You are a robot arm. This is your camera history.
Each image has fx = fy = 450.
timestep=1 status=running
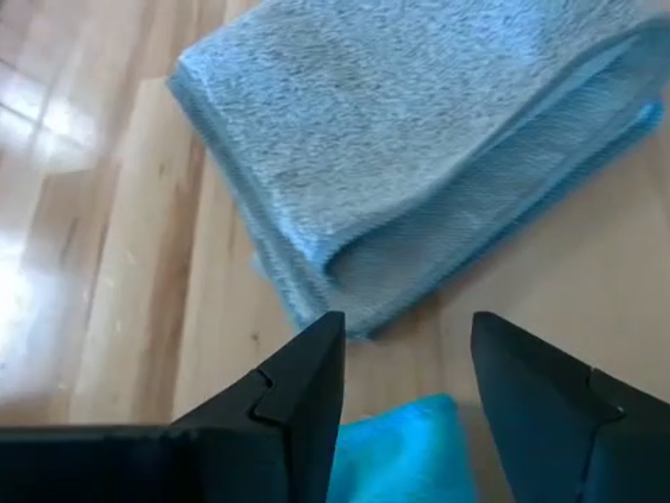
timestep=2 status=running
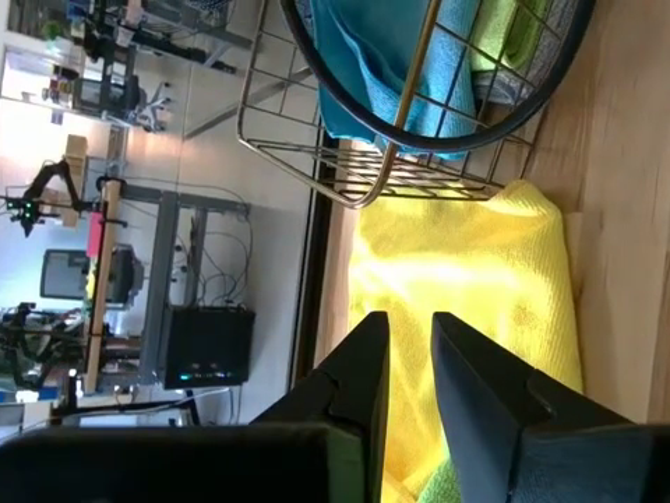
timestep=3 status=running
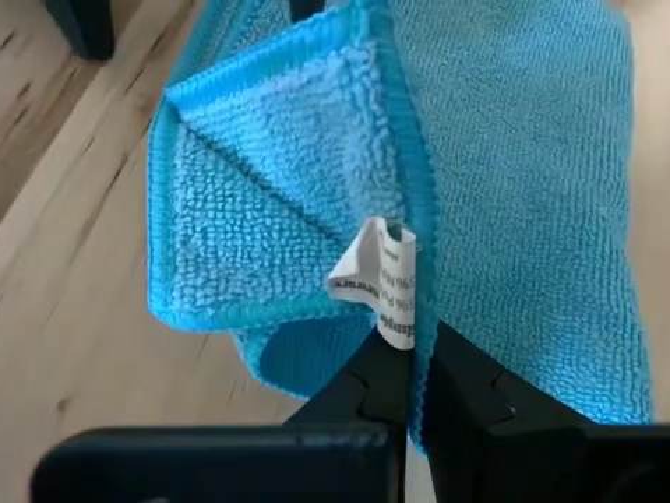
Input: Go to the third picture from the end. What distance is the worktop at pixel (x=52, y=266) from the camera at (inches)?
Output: 8.2
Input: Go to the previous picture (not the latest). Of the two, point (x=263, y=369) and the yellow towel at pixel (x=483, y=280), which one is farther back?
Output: point (x=263, y=369)
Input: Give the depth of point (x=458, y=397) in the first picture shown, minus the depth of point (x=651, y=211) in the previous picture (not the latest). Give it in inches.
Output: -2.6
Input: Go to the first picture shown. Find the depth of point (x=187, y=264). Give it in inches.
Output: 7.4
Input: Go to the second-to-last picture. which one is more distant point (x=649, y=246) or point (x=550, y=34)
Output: point (x=550, y=34)
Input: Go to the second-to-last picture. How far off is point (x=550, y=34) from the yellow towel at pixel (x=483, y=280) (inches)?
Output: 5.9
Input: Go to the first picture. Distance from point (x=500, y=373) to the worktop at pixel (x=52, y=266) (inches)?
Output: 7.8
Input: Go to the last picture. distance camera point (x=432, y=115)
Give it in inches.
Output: 5.9
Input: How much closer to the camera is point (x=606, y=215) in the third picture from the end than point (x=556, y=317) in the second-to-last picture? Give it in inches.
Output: 3.4
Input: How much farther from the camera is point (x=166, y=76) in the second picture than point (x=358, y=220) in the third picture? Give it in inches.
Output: 157.5
